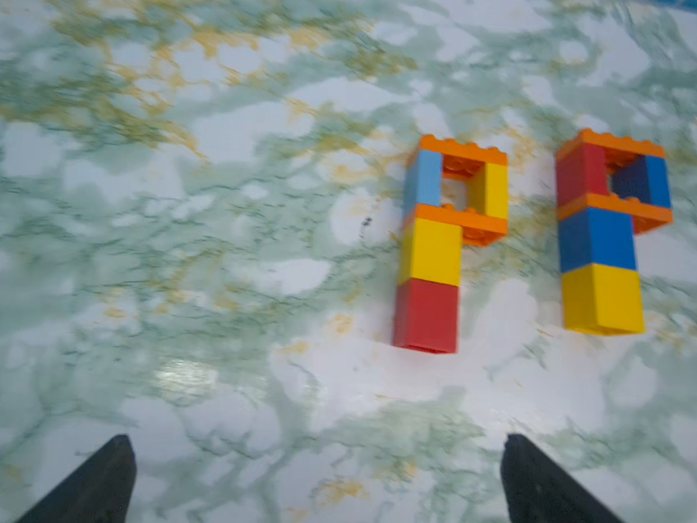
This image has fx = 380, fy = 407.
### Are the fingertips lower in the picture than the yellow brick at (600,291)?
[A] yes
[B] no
A

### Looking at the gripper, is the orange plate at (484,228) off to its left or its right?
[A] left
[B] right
B

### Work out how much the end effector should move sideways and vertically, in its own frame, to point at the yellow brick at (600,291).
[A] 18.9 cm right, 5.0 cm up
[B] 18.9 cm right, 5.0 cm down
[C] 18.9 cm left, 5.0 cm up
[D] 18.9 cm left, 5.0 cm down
B

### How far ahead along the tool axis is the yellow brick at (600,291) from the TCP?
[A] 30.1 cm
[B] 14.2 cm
B

